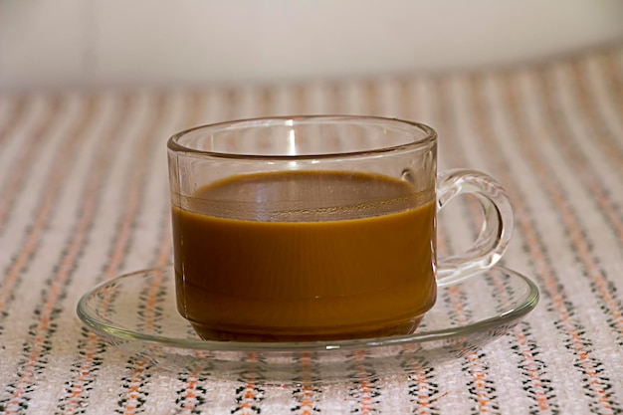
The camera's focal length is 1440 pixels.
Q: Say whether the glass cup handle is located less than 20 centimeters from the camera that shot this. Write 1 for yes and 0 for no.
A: 0
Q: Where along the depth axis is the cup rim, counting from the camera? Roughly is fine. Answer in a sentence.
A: It's roughly 47 centimeters from the lens.
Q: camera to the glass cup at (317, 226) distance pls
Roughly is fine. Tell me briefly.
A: 41 centimeters.
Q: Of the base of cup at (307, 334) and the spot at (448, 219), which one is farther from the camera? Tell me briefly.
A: the spot at (448, 219)
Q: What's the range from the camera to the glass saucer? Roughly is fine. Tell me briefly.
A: About 40 centimeters from the camera.
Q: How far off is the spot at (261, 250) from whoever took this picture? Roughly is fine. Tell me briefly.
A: Roughly 41 centimeters.
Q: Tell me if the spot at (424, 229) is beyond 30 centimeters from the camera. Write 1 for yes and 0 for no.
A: 1
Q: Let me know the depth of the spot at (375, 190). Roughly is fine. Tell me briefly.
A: Maybe 41 centimeters.
